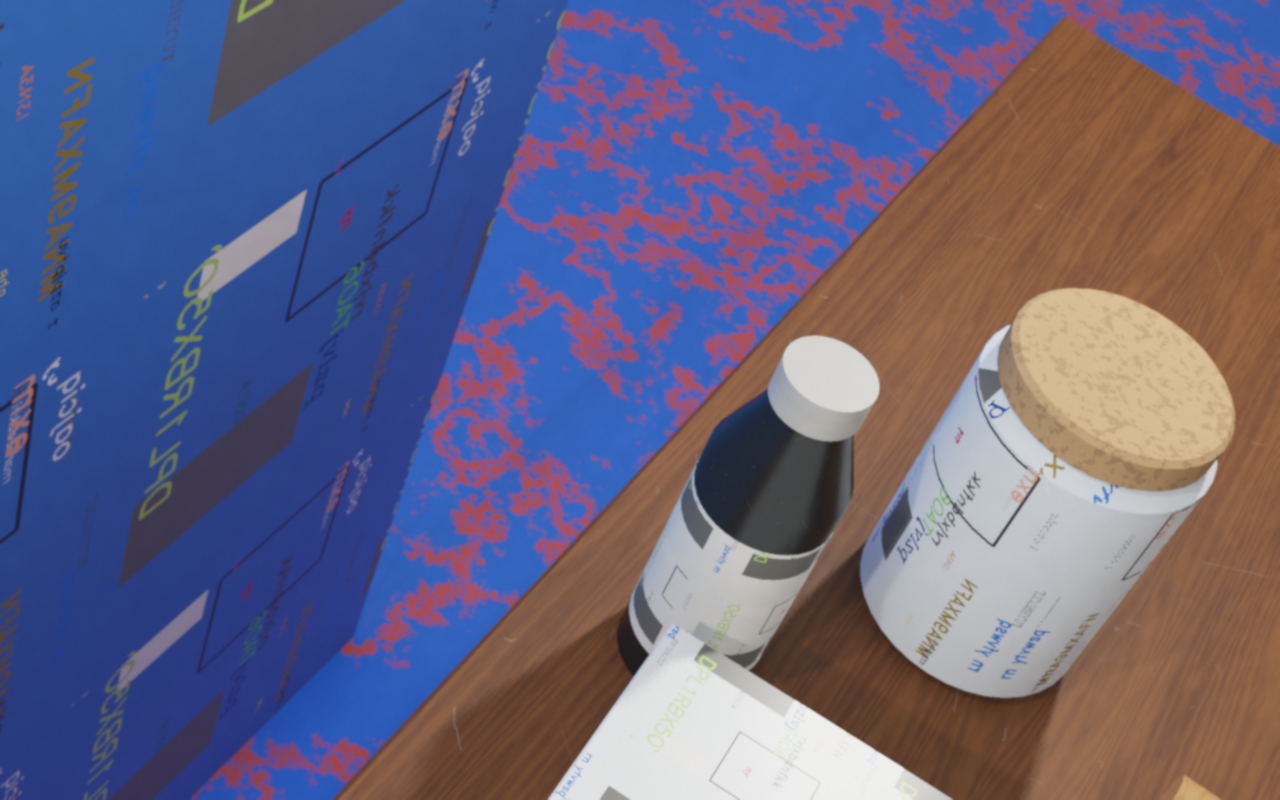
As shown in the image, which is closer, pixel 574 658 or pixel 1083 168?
pixel 574 658

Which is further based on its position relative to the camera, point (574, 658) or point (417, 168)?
point (417, 168)

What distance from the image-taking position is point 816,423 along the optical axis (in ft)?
1.901

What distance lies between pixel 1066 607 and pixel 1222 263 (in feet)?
1.073

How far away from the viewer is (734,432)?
1.975ft

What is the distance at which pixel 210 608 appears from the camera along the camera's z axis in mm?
1304

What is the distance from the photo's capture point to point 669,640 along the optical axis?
1.976 ft

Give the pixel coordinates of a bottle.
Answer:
(756, 509)

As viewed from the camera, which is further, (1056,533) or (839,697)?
(839,697)

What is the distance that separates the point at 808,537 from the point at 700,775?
0.081 m

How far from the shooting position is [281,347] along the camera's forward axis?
114.0 centimetres

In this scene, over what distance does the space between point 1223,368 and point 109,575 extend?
2.004ft

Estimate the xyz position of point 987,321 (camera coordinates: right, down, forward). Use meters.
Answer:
(0.148, -0.033, 0.852)

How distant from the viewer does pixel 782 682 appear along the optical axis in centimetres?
68.4

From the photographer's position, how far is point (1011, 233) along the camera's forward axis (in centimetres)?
90.0

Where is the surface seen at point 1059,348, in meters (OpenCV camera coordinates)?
(0.135, -0.017, 0.642)

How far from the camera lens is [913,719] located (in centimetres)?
69.1

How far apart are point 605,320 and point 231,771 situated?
666 millimetres
